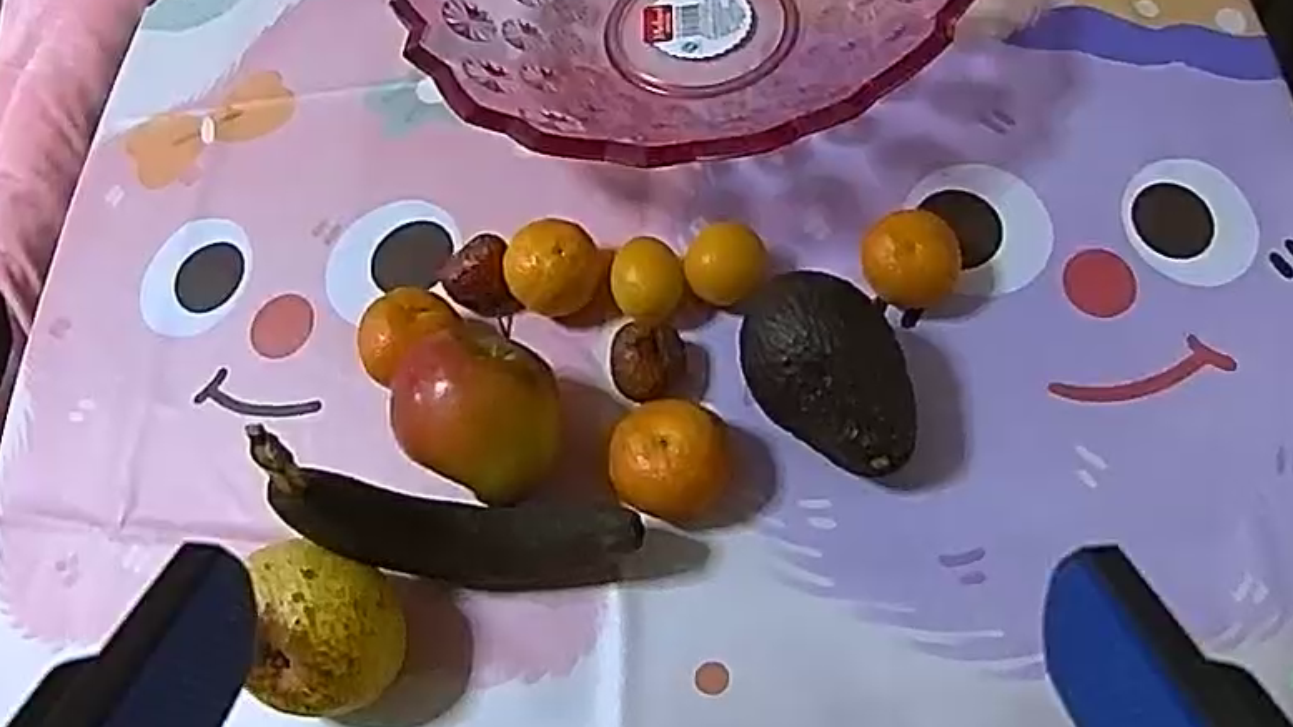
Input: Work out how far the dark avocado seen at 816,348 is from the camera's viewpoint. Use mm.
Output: 355 mm.
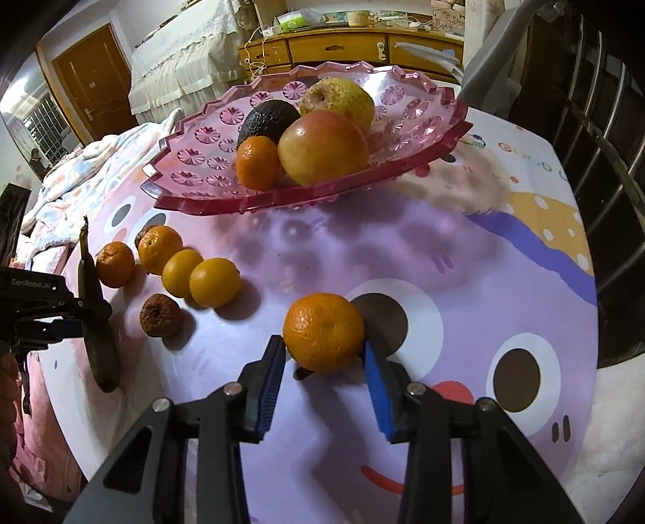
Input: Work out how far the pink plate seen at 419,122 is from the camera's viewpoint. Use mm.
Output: 174 mm.
